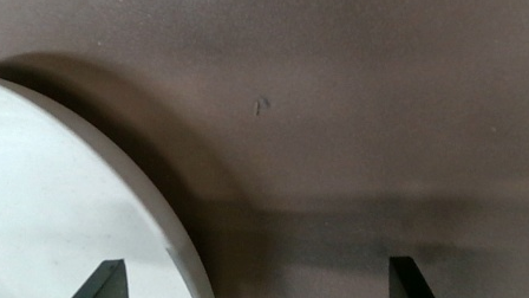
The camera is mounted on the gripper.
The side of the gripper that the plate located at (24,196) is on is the left.
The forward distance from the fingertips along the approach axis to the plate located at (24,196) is 5 cm.
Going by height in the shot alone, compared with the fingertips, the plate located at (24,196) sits higher.
